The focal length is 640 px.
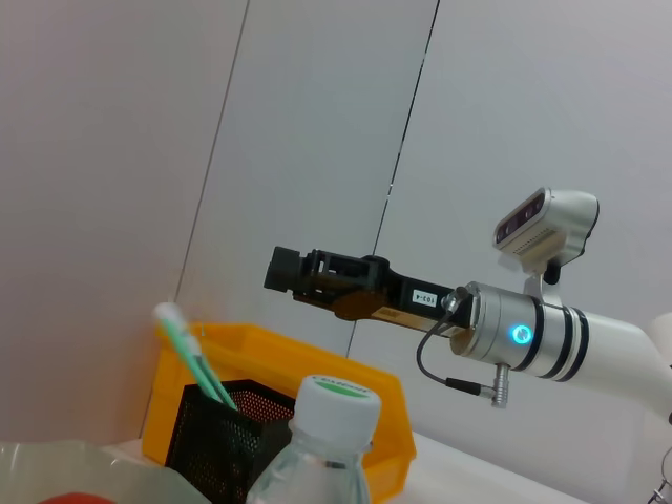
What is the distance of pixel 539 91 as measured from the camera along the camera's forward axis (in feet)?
2.896

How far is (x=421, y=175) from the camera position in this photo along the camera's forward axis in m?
0.942

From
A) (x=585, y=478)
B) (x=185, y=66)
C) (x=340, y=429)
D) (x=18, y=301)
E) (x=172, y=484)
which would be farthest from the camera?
(x=585, y=478)

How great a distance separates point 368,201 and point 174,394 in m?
0.447

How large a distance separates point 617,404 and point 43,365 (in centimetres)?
67.9

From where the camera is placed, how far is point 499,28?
35.89 inches

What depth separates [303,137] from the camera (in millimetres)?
736

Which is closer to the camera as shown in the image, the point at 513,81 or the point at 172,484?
the point at 172,484

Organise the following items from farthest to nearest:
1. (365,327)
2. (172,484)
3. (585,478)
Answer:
(365,327)
(585,478)
(172,484)

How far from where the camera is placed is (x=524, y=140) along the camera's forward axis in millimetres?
886

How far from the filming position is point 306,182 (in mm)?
763

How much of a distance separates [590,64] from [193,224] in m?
0.583

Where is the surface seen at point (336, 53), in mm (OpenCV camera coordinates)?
(9, -238, 755)

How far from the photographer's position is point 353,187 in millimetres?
867

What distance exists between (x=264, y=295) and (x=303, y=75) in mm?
253

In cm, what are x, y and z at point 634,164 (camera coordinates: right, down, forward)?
(39.3, -11.7, 83.0)

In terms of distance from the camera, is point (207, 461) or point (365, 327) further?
point (365, 327)

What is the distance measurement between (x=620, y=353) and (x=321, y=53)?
450mm

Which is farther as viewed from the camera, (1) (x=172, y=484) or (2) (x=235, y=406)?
(2) (x=235, y=406)

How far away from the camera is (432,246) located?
36.56 inches

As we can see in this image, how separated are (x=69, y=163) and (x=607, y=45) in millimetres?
705

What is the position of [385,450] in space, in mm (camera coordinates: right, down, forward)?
(52, 179, 585)

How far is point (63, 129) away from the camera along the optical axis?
0.466 m
